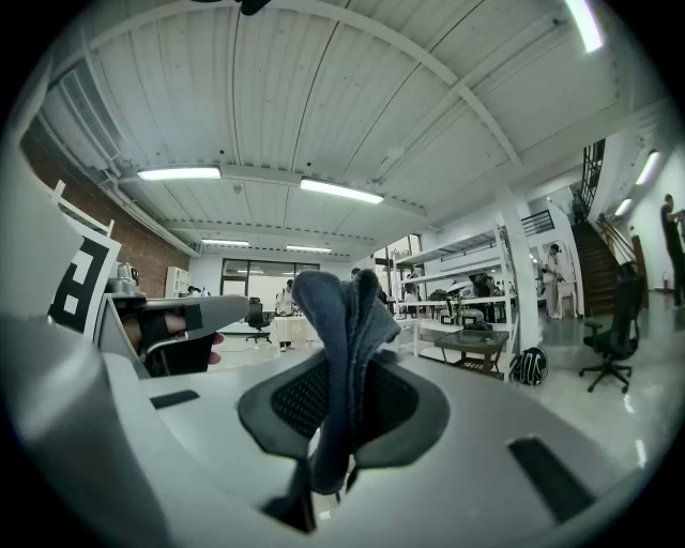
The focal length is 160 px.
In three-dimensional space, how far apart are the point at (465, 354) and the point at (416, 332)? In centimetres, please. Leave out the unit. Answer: 92
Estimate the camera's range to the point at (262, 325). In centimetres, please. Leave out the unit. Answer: 413
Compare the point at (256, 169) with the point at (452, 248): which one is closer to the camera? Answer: point at (256, 169)
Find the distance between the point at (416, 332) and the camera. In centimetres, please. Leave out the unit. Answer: 241
